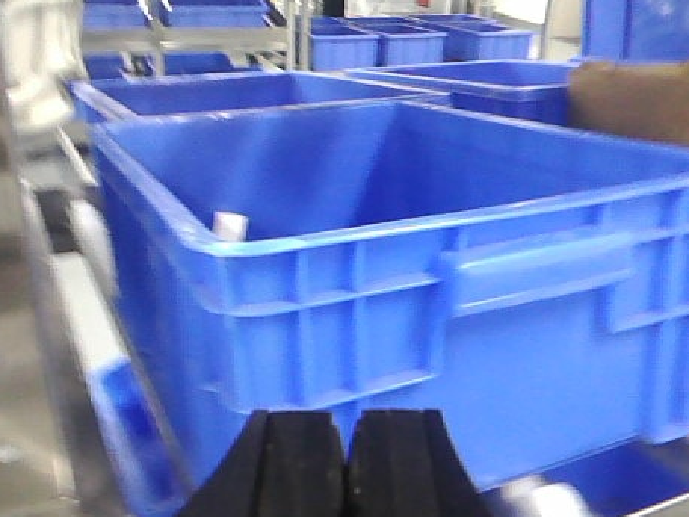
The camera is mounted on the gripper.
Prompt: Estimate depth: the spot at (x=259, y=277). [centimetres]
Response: About 30.3 cm

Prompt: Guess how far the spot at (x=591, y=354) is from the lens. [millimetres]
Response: About 415 mm

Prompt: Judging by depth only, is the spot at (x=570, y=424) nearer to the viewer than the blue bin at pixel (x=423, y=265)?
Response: No

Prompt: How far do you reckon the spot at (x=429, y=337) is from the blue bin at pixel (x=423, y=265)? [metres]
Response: About 0.038 m

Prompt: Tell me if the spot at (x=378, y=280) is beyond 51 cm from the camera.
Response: No

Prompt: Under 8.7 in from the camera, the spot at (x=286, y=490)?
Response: Yes

